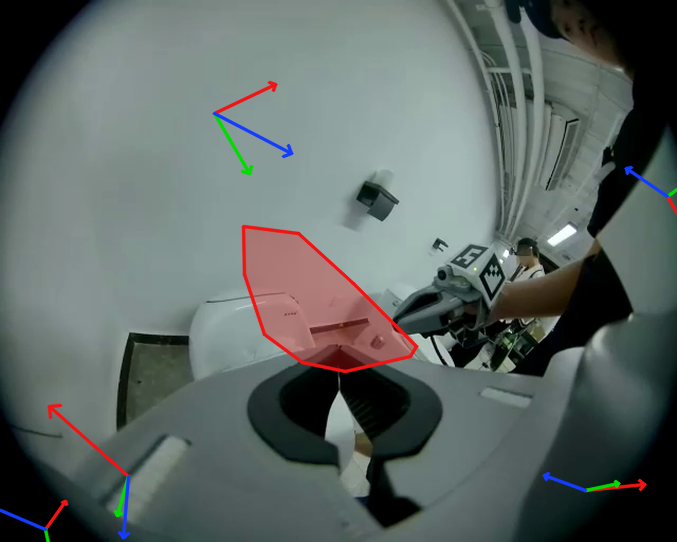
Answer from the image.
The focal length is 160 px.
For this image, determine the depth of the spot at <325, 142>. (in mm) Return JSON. {"answer_mm": 528}
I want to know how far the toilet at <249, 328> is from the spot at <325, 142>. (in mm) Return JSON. {"answer_mm": 728}
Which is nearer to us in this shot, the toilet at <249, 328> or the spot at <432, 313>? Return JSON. {"answer": "spot at <432, 313>"}
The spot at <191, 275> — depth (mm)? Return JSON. {"answer_mm": 536}
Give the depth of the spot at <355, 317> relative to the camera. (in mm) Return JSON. {"answer_mm": 1444}
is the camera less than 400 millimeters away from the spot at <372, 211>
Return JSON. {"answer": false}
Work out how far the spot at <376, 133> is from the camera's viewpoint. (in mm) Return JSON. {"answer_mm": 591}
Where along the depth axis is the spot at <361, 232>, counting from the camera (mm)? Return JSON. {"answer_mm": 891}
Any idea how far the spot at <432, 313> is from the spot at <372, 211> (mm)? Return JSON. {"answer_mm": 613}
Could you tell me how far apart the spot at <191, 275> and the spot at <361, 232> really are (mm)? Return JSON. {"answer_mm": 862}
